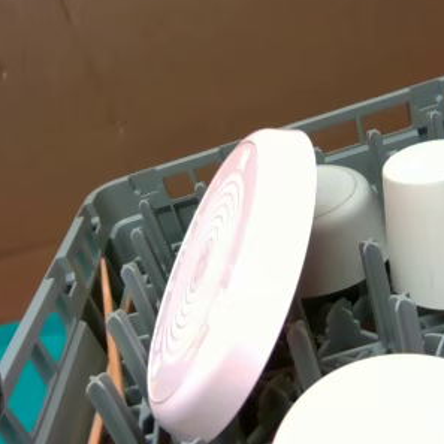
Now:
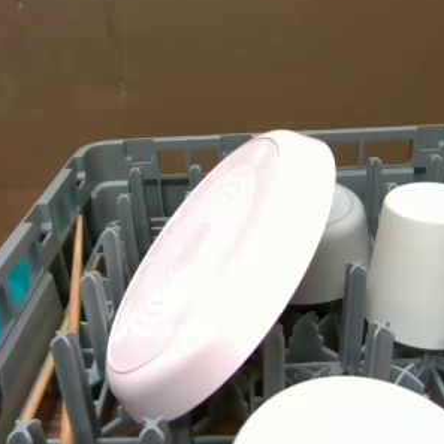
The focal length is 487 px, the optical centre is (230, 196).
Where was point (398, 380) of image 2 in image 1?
[439, 348]
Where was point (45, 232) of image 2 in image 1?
[70, 283]
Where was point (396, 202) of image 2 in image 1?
[393, 171]
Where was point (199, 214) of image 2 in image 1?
[204, 231]
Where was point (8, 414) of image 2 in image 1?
out of view
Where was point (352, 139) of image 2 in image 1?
[348, 117]
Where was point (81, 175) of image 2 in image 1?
[95, 220]
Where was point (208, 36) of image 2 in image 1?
[185, 55]
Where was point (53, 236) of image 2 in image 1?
[78, 285]
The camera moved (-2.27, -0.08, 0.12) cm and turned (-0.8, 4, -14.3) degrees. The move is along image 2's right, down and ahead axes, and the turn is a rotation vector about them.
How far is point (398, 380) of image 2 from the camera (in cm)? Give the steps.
In image 1: (439, 348)
Lens distortion: small
With the camera's turn undone = (439, 348) rotated by (0.8, -4, 14.3) degrees = (358, 378)
Disparity in x = 358 - 398 = -40 px
Pixels from centre = 358 - 230 = 128 px
Depth = (focal length * move right - pixels from centre * move ahead) / disparity = (487 * (-2.27) - 128 * 0.12) / (-40) = (-1105.49 - 15.36) / (-40) = -1120.85 / (-40) = 28.0 cm
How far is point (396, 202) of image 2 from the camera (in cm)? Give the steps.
In image 1: (393, 171)
Lens distortion: small
With the camera's turn undone = (393, 171) rotated by (0.8, -4, 14.3) degrees = (358, 201)
Disparity in x = 358 - 396 = -38 px
Pixels from centre = 358 - 230 = 128 px
Depth = (focal length * move right - pixels from centre * move ahead) / disparity = (487 * (-2.27) - 128 * 0.12) / (-38) = (-1105.49 - 15.36) / (-38) = -1120.85 / (-38) = 29.5 cm
